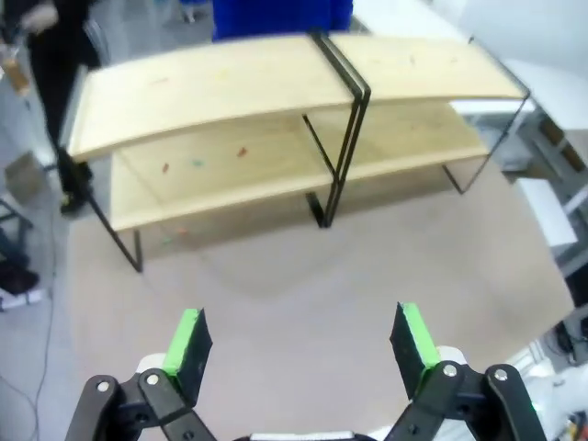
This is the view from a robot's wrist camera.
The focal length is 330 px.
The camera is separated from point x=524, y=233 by 77 cm.
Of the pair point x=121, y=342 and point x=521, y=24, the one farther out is point x=521, y=24.
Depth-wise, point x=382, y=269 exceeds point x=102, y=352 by 15 cm.
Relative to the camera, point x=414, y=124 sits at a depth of 70 cm.
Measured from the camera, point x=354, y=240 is 72 cm away.
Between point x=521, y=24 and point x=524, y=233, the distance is 152 cm.
